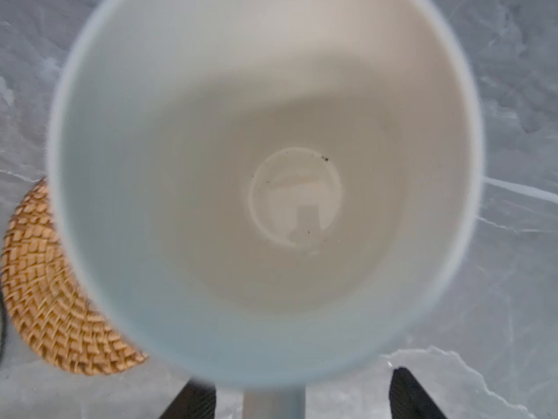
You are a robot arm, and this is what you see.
Along the direction of approach, how far does the tan woven coaster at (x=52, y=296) lie ahead of the tips? (Unit: inches) Number only.
Answer:
2.6
sideways offset the tan woven coaster vs gripper
(Unit: inches) Number only. Count right as positive.
Answer:
-5.3
